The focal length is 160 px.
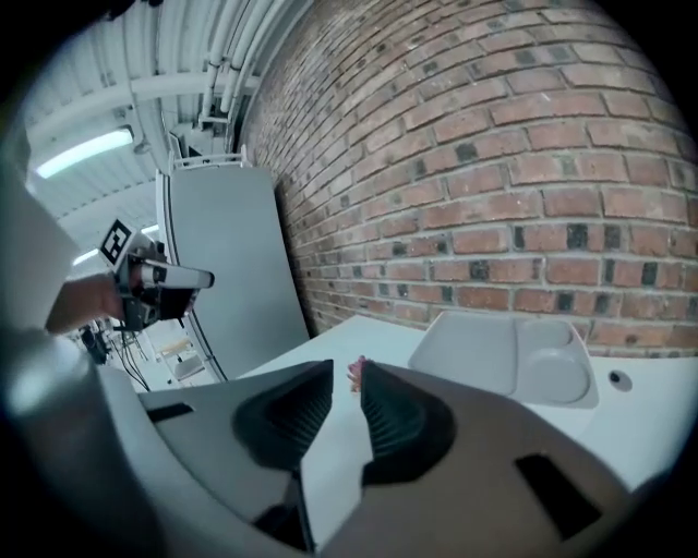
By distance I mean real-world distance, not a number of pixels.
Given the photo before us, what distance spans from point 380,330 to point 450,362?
0.948 ft

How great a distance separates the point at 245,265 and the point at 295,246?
0.931 feet

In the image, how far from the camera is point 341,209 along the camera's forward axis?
52.9 cm

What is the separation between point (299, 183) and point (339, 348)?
710 mm

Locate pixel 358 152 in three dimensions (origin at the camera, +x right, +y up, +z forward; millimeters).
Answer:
(20, 370, 410)

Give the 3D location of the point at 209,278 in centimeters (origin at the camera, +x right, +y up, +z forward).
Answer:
(-20.7, 0.0, 19.8)

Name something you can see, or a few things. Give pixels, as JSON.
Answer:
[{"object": "flower", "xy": [357, 373]}]

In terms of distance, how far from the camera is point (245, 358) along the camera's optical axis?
672mm

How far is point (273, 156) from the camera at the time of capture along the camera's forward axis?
2.676ft

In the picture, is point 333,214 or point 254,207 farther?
point 254,207

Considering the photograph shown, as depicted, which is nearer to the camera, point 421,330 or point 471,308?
point 471,308

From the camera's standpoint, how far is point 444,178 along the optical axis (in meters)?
0.284

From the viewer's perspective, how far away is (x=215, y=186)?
55.6cm

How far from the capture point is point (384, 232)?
0.435 m

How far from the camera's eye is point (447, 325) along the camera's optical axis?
0.954 feet

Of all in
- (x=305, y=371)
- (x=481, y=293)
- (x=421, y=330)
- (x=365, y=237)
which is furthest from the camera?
(x=365, y=237)

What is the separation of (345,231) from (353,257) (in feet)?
0.312

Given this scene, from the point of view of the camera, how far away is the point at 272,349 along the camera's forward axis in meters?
0.763
